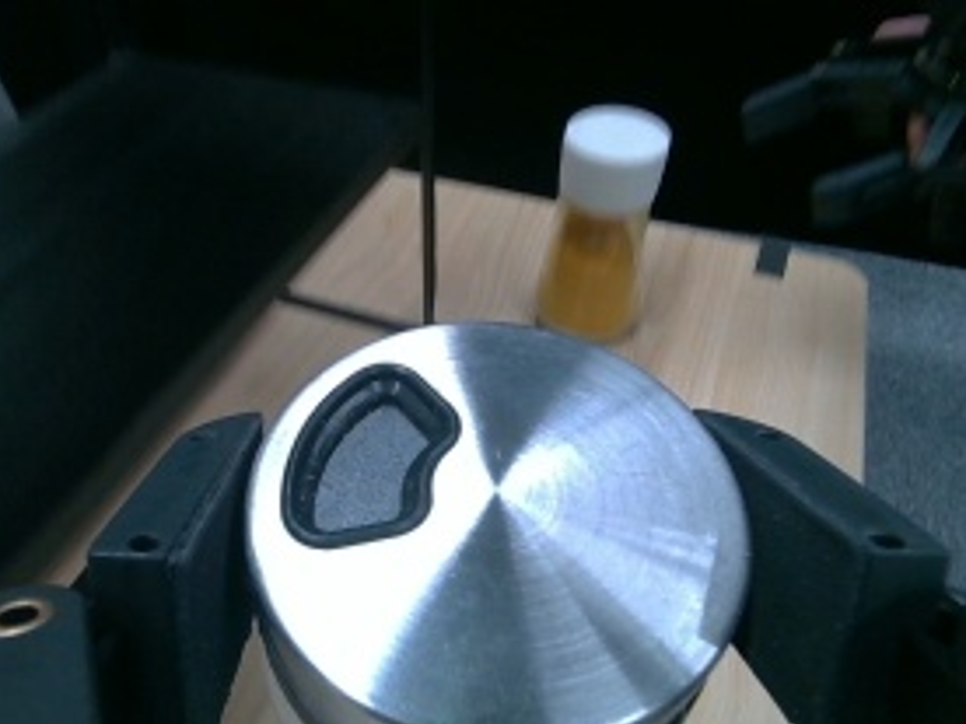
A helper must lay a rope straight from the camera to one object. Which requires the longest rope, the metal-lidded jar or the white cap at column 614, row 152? the white cap
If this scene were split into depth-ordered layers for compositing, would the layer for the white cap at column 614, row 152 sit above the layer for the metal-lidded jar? no
